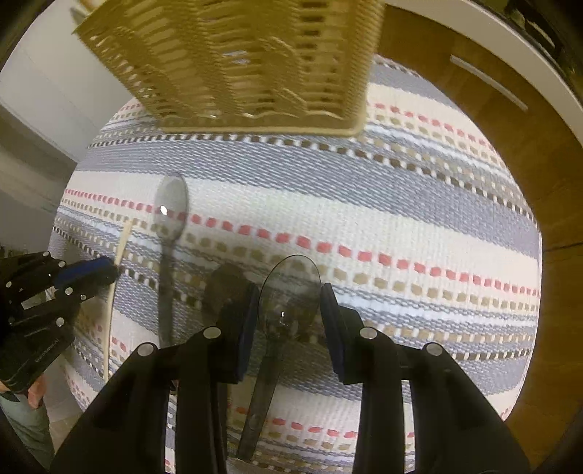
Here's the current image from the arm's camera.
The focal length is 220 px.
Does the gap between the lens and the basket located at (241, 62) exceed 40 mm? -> Yes.
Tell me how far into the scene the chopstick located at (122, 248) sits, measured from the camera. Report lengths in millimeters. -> 153
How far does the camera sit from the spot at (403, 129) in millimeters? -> 144
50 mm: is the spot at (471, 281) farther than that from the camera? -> Yes.
